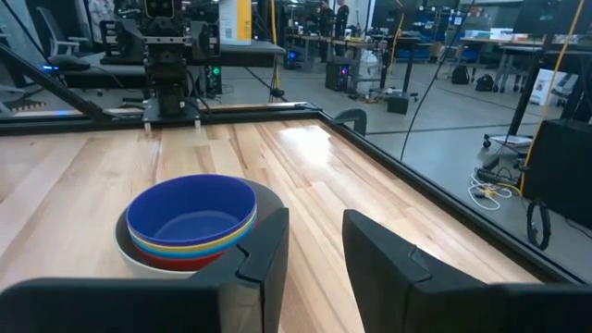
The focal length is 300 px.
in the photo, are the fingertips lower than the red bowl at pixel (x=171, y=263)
no

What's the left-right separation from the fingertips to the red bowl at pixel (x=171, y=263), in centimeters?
left: 10.9 centimeters

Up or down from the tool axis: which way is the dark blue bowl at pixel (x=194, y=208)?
down

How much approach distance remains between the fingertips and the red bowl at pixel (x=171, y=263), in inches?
~3.9 inches

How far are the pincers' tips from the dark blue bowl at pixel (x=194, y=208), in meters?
~0.261 meters

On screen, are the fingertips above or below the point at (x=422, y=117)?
below

